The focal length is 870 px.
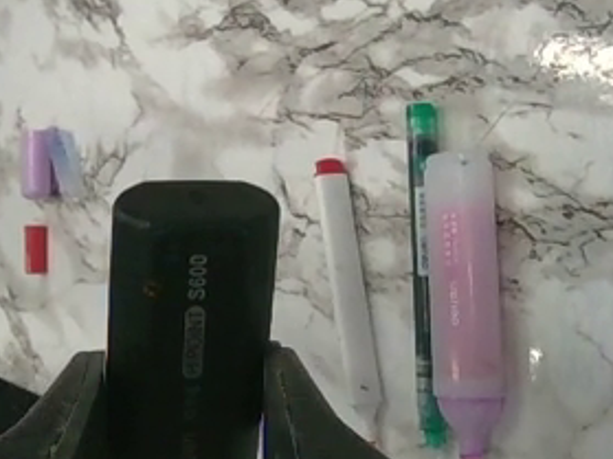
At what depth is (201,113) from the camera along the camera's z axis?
405 mm

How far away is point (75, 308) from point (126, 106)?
0.406 ft

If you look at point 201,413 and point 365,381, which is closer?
point 201,413

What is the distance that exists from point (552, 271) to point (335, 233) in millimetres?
85

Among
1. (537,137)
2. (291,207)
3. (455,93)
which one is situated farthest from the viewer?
(291,207)

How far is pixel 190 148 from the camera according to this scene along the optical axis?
41.0 cm

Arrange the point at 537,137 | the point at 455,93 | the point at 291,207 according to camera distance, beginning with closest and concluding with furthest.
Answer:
1. the point at 537,137
2. the point at 455,93
3. the point at 291,207

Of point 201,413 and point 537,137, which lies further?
point 537,137

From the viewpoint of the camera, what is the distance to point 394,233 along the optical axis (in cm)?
31.5

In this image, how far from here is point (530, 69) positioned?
0.904 ft

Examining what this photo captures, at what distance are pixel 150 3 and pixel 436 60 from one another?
19.5 centimetres

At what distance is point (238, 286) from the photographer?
129 millimetres

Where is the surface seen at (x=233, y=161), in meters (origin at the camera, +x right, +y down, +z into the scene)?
(-0.033, -0.030, 0.385)

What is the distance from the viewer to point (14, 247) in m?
0.561

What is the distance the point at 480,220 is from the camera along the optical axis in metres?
0.274

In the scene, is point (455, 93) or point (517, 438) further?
point (455, 93)

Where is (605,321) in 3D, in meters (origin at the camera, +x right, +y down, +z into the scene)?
(0.085, 0.027, 0.254)

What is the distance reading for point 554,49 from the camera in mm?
269

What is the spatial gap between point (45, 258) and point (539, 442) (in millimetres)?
348

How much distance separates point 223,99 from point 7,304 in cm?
26.3

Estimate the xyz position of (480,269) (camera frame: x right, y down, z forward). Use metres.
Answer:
(0.053, 0.012, 0.272)

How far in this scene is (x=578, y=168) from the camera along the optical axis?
0.860ft

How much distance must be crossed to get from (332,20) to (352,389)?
0.142 m
